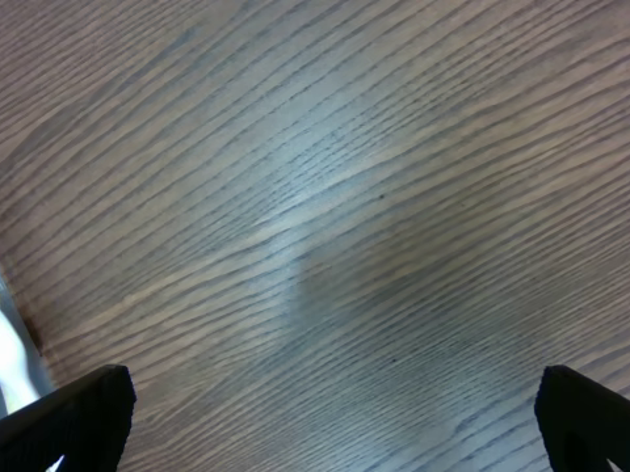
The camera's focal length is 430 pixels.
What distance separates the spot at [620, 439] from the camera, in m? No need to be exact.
The depth is 0.07 m.
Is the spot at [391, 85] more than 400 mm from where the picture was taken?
no
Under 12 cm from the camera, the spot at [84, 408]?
yes
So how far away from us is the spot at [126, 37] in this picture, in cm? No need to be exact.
Approximately 26 cm.
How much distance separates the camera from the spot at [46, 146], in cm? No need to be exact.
It's 27 cm away.
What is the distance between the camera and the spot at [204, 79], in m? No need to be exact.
I'd say 0.25 m.
